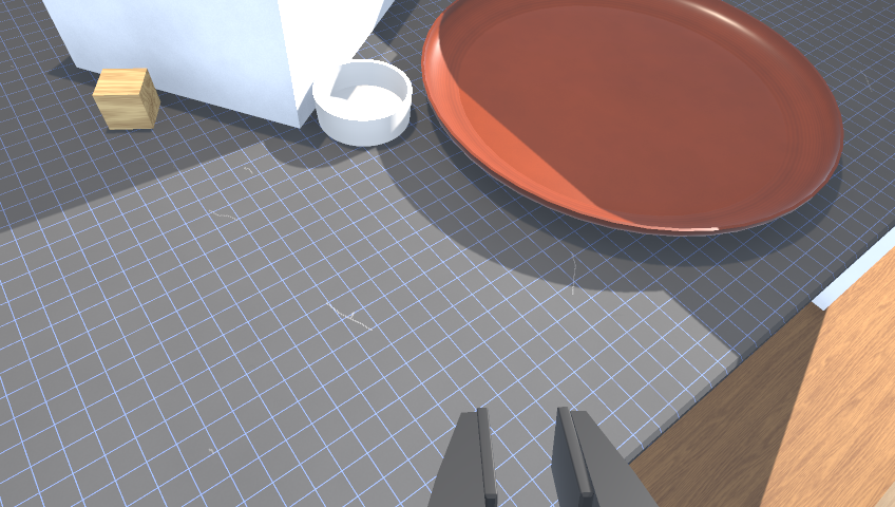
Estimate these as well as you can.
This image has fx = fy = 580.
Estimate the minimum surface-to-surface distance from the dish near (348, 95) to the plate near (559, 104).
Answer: about 0.7 cm
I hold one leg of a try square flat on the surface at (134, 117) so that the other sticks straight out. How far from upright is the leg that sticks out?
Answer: about 90°
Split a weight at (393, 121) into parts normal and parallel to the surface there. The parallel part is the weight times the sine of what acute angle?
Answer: about 87°
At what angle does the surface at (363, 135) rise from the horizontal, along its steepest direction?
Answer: about 87°
